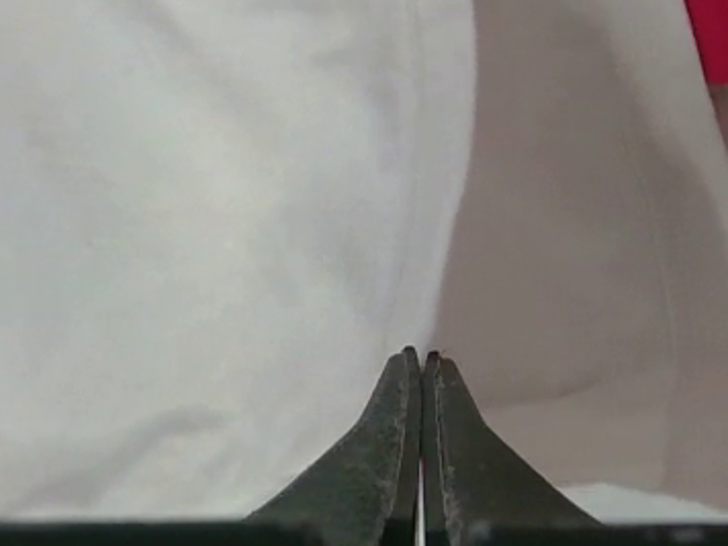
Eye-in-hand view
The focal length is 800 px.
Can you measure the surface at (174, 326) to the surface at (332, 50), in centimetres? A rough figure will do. Looks like 12 centimetres.
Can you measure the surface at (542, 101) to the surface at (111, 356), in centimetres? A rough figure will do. Looks like 20 centimetres.
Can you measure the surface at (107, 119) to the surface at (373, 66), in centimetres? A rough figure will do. Looks like 11 centimetres.
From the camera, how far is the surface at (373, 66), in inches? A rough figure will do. 10 inches, roughly.
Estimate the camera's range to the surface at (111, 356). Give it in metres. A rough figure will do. The depth is 0.33 metres.
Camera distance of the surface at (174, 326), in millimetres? Approximately 311 millimetres.
